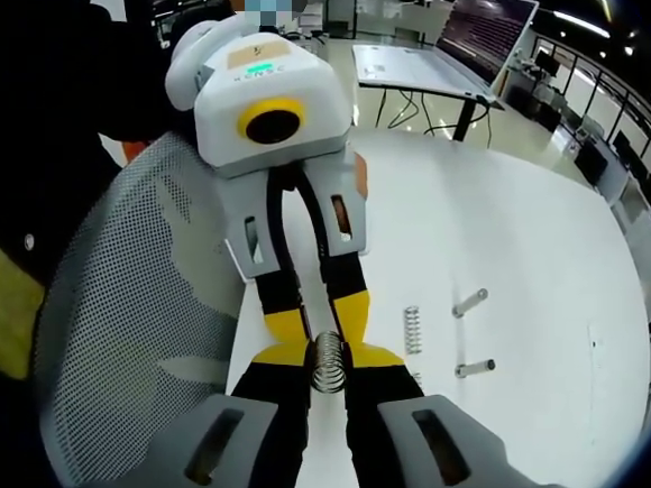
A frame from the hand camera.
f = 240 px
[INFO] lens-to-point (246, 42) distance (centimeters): 7
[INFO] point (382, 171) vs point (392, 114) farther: point (392, 114)
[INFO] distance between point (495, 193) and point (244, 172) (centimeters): 45
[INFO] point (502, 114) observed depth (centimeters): 256
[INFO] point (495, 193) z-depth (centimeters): 36
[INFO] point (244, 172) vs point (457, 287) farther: point (457, 287)
